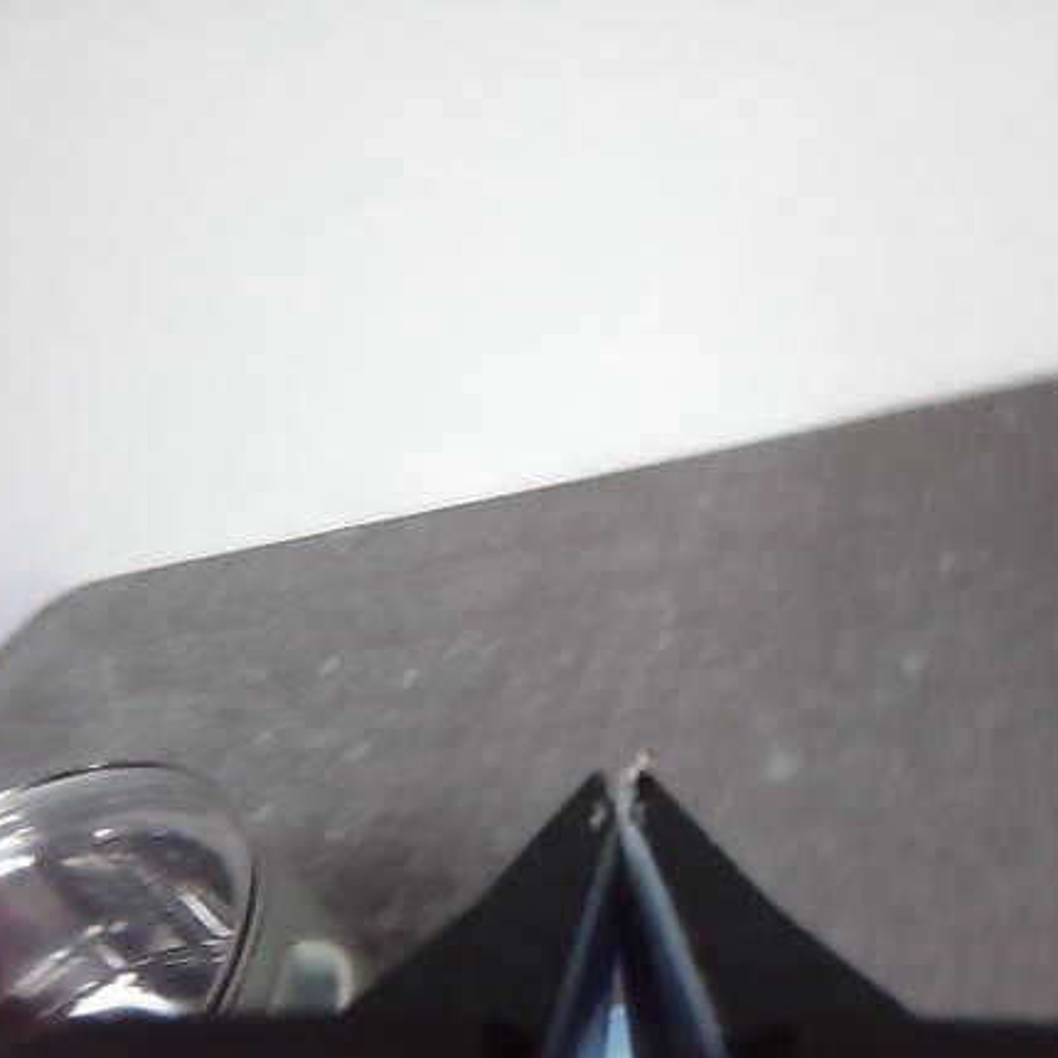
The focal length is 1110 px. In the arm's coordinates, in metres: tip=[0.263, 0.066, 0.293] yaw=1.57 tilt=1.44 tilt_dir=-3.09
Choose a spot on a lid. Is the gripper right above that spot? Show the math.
Lid: pixel (84, 889)
Spot straight below the gripper: below the picture
Error right in the picture ≈ -0.290 m
Error up in the picture ≈ 0.244 m
Picture right, in the arm's axes = (cos(yaw), sin(yaw)) = (cos(1.57), sin(1.57)) = (0.001, 1.000)
Picture up, in the arm's axes = (-sin(yaw), cos(yaw)) = (-1.000, 0.001)
Move = error right × picture right + error up × picture up = -0.290 × (0.001, 1.000) + 0.244 × (-1.000, 0.001) = (-0.244, -0.290) m
Goal = tip + move = (0.263, 0.066) + (-0.244, -0.290) = (0.019, -0.224) m
Length of the move = √((-0.244)² + (-0.290)²) = 0.379 m
Lined up (within 0.02 m)? 0.379 ≥ 0.02, so no
